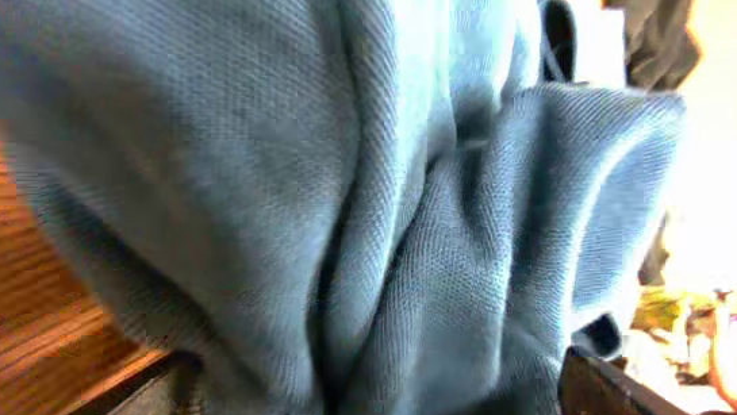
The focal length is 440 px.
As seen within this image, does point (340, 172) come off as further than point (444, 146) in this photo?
No

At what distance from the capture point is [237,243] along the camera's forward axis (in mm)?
75

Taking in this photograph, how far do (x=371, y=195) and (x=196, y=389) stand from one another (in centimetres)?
5.5

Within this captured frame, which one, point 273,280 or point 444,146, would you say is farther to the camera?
point 444,146

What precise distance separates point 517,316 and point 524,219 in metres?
0.02

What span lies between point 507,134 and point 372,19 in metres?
0.04

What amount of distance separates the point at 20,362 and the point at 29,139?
0.05 meters

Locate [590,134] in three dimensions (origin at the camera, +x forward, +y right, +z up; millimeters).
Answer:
(90, 46, 15)

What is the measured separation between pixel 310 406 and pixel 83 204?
57 millimetres

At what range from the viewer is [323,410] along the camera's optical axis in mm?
92

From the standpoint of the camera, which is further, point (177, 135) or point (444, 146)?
point (444, 146)

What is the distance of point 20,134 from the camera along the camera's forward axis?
7.3 cm

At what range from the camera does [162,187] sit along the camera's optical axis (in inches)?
2.88

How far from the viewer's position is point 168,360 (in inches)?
3.31

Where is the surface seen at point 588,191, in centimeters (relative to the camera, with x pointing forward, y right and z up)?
(9.0, 4.6, 0.3)

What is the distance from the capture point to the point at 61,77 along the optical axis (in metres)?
0.07

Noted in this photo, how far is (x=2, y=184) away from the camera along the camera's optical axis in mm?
85

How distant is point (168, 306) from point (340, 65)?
5.5cm

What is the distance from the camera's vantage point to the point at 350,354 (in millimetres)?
88

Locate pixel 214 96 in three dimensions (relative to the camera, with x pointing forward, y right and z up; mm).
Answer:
(68, -23, 17)

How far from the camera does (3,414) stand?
0.09 m
